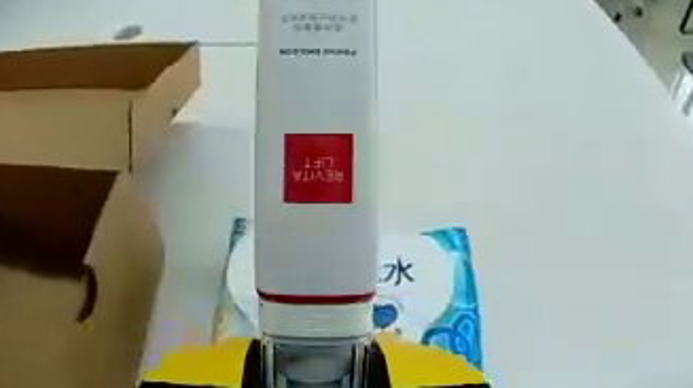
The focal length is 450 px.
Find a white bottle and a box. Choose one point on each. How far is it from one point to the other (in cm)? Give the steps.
White bottle: at (316, 227), depth ≈ 9.4 cm
Box: at (39, 134), depth ≈ 28.6 cm
Offset in the image plane ≈ 19.3 cm
Depth offset = 28.6 − 9.4 = 19.2 cm
Straight-line distance = √(offset in the image plane² + depth offset²) = √(19.3² + 19.2²) = 27.2 cm
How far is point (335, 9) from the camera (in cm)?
9.4
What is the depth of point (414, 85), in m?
0.436
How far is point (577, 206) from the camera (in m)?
0.315
